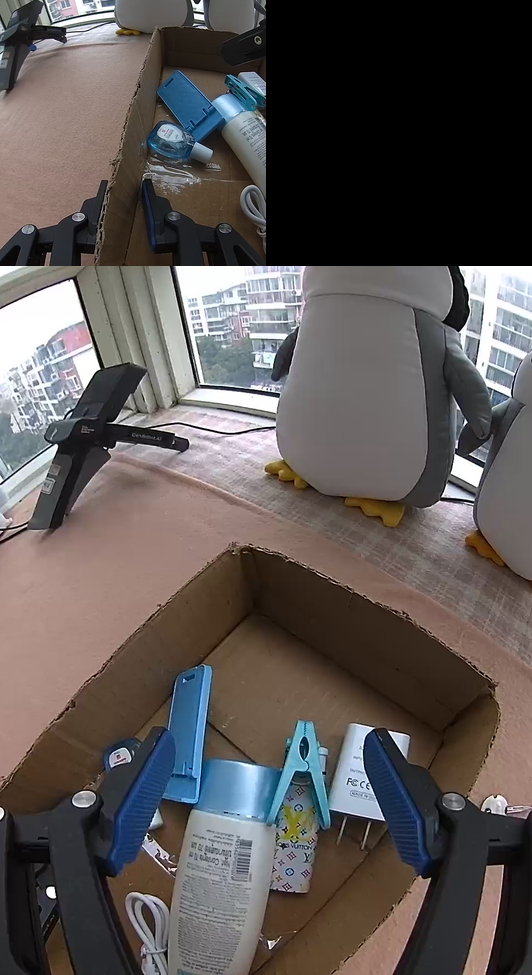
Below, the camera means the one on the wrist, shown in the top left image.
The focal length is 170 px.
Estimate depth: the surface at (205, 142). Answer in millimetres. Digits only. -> 147
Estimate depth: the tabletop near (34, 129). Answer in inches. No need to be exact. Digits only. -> 8
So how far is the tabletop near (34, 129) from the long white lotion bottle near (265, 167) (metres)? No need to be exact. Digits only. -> 0.27
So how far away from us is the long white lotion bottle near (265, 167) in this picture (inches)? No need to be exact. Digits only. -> 4
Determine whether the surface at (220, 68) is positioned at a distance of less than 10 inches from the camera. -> Yes.
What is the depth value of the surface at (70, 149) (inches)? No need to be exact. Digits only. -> 7
